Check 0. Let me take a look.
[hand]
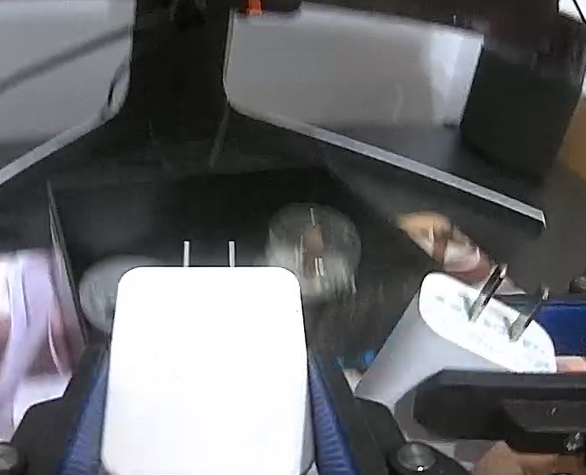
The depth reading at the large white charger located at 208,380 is 0.110 m.
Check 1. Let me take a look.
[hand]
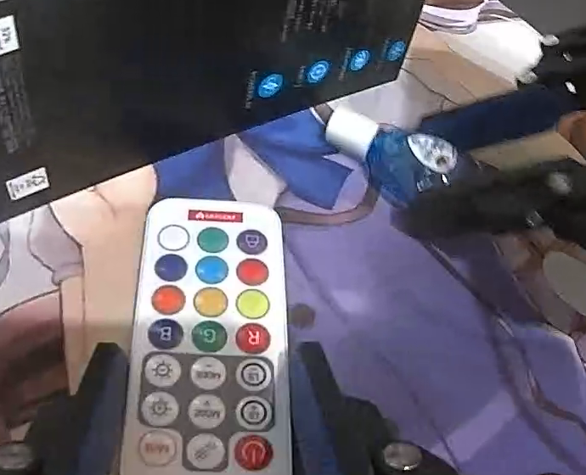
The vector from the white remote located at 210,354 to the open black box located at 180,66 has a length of 0.080 m.
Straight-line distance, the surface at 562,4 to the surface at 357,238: 0.318 m.
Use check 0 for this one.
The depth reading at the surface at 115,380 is 0.107 m.
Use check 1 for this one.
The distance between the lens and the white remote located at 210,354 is 0.124 m.
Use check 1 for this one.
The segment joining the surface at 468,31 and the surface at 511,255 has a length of 0.152 m.
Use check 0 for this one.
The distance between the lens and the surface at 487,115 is 0.577 m.
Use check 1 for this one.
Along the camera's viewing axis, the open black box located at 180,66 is 0.140 m out.
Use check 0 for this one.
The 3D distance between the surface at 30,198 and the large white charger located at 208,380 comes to 0.311 m.
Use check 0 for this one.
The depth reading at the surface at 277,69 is 0.681 m.
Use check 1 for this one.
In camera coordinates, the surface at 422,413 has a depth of 0.134 m.
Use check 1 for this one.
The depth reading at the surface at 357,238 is 0.165 m.
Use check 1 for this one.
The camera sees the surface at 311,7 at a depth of 0.153 m.
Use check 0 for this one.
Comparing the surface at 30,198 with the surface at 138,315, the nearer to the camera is the surface at 138,315.
